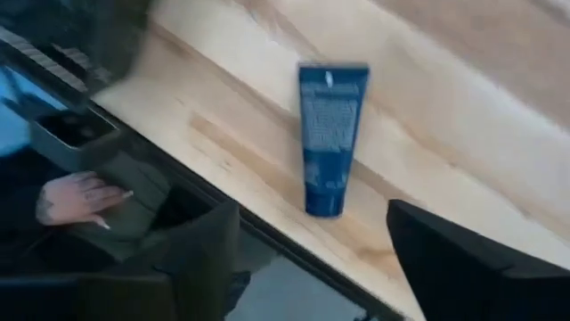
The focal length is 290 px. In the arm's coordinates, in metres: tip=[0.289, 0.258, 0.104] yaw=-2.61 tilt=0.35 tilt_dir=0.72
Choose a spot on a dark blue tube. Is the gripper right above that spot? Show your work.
Dark blue tube: pixel (331, 125)
Going straight down, the gripper lands at: (355, 134)
Error right in the image: about -0.016 m
Error up in the image: about 0.005 m
Image right, in the arm's axes = (cos(yaw), sin(yaw)) = (cos(-2.61), sin(-2.61)) = (-0.862, -0.507)
Image up, in the arm's axes = (-sin(yaw), cos(yaw)) = (0.507, -0.862)
Move = error right * image right + error up * image up = -0.016 * (-0.862, -0.507) + 0.005 * (0.507, -0.862) = (0.016, 0.004) m
Target = tip + move = (0.289, 0.258) + (0.016, 0.004) = (0.305, 0.262) m
Length of the move = sqrt(0.016^2 + 0.004^2) = 0.016 m
Lined up (within 0.02 m)? 0.016 < 0.02, so yes
